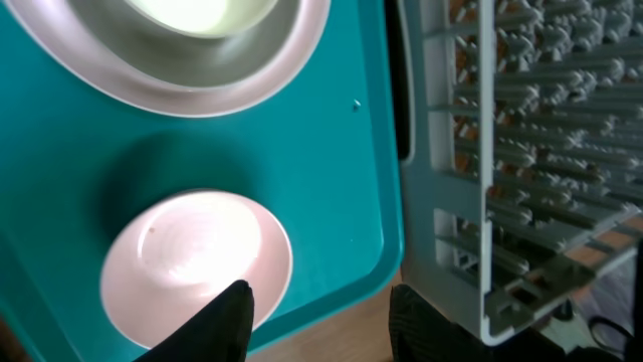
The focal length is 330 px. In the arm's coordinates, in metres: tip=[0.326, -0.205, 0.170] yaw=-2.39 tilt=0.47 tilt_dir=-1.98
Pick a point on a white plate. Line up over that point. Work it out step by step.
White plate: at (206, 240)
Going straight down, the gripper lands at: (224, 168)
Gap right in the picture ≈ -0.019 m
Gap up in the picture ≈ -0.055 m
Picture right, in the arm's axes = (cos(yaw), sin(yaw)) = (cos(-2.39), sin(-2.39)) = (-0.731, -0.683)
Picture up, in the arm's axes = (-sin(yaw), cos(yaw)) = (0.683, -0.731)
Move = gap right * picture right + gap up * picture up = -0.019 * (-0.731, -0.683) + (-0.055) * (0.683, -0.731) = (-0.024, 0.053) m
Goal = tip + move = (0.326, -0.205) + (-0.024, 0.053) = (0.302, -0.152) m
Length of the move = sqrt((-0.024)^2 + 0.053^2) = 0.058 m
Lined up to begin with (within 0.02 m)? 0.058 >= 0.02, so no
